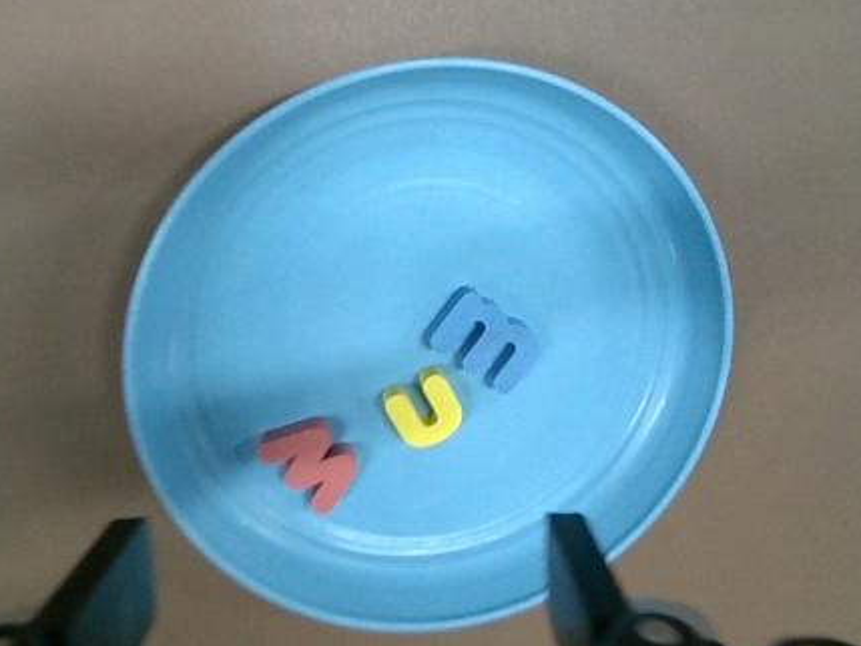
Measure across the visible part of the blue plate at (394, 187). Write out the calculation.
Real span ≈ 19.4 cm
Opposite edges: (163, 498), (691, 185)
Apparent span = √((691 − 163)² + (498 − 185)²) = 614 px
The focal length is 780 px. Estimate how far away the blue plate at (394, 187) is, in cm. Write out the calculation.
Depth = focal length × real span ÷ apparent span = 780 × 19.4 ÷ 614 = 24.6 cm
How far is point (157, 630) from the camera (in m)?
0.289
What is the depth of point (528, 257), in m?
0.263
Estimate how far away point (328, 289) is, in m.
0.257
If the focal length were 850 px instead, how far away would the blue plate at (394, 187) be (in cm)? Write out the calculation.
Depth = focal length × real span ÷ apparent span = 850 × 19.4 ÷ 614 = 26.9 cm
